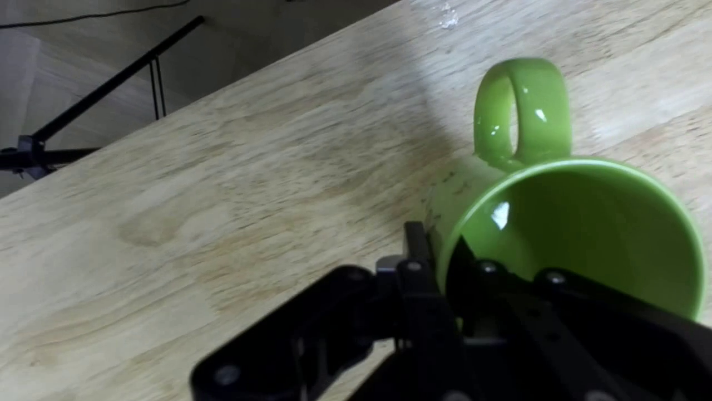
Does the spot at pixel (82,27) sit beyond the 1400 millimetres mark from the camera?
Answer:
No.
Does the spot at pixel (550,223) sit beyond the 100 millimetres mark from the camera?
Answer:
Yes.
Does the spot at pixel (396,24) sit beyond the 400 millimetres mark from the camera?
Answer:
No.
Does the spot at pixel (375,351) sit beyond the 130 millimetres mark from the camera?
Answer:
Yes.
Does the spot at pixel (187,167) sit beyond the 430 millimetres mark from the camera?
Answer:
No.
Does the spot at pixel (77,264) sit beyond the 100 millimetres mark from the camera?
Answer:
Yes.
